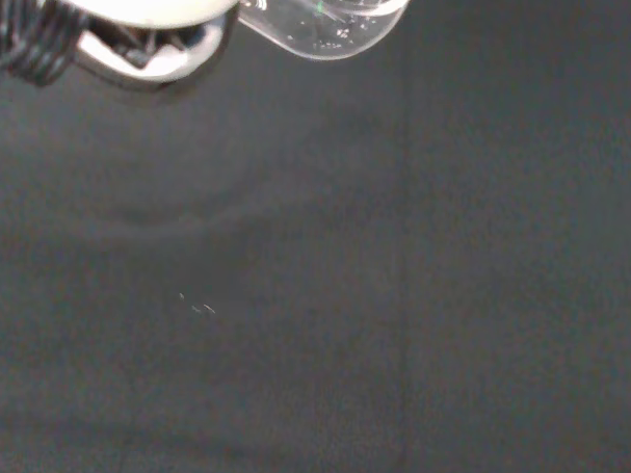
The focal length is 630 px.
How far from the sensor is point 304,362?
11.84 inches

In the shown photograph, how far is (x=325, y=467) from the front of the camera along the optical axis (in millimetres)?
279

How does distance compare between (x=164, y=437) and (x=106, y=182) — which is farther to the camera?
(x=106, y=182)

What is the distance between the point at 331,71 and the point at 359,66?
2.1cm

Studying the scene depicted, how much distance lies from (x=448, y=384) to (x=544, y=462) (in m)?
0.06

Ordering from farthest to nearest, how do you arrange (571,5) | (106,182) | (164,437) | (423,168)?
(571,5) → (423,168) → (106,182) → (164,437)

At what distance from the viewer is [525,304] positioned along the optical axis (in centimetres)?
34.7

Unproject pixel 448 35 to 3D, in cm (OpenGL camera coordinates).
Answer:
(9.2, 14.0, -44.4)

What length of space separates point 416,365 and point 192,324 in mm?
110

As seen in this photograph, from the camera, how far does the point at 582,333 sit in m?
0.35

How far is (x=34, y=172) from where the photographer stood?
1.041ft

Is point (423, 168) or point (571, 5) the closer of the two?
point (423, 168)

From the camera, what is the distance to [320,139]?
1.217 ft

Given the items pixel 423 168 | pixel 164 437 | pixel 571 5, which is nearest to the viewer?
pixel 164 437

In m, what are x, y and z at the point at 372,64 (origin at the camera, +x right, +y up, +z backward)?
(0.037, 0.111, -0.412)

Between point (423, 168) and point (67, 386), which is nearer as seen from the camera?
point (67, 386)

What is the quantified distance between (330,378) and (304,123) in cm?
15.4

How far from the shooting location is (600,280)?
0.37 metres

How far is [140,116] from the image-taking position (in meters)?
0.35

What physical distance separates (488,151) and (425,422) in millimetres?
181

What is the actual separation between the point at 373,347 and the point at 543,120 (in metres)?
0.21

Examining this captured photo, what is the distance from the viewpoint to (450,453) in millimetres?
295

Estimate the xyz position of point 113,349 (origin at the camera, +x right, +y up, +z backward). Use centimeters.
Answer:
(-8.9, -5.0, -28.3)
